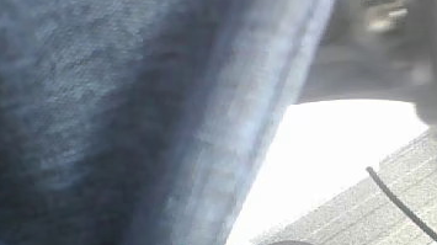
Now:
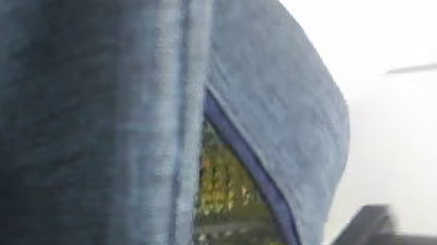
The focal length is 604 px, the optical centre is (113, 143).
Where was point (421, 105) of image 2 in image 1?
out of view
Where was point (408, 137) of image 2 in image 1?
out of view
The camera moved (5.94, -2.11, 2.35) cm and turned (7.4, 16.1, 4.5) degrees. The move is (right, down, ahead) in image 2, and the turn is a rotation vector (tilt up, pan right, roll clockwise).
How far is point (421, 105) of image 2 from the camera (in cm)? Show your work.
Same point in image 1: out of view, so can't triangulate
Depth ≈ 107.7 cm
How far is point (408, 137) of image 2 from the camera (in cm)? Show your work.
Same point in image 1: out of view, so can't triangulate
Depth ≈ 111.7 cm
